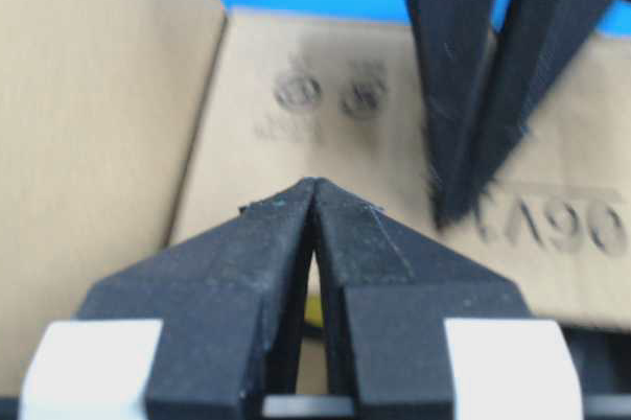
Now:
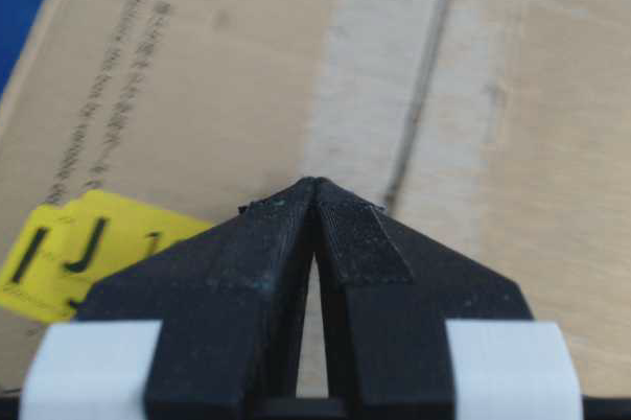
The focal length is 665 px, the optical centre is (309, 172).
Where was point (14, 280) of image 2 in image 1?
out of view
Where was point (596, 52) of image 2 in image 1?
out of view
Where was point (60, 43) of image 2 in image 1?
hidden
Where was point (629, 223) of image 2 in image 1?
out of view
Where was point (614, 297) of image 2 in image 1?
out of view
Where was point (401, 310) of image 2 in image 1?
on the gripper
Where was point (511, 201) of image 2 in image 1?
out of view
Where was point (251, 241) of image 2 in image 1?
on the gripper
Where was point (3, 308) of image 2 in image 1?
out of view
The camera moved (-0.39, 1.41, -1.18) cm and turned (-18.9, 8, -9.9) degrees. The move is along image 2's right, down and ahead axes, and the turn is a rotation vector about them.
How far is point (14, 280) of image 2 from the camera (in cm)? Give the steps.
In image 1: out of view, so can't triangulate
Estimated depth: about 16.6 cm
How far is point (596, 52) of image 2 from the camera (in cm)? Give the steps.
In image 1: out of view, so can't triangulate
Estimated depth: about 21.5 cm
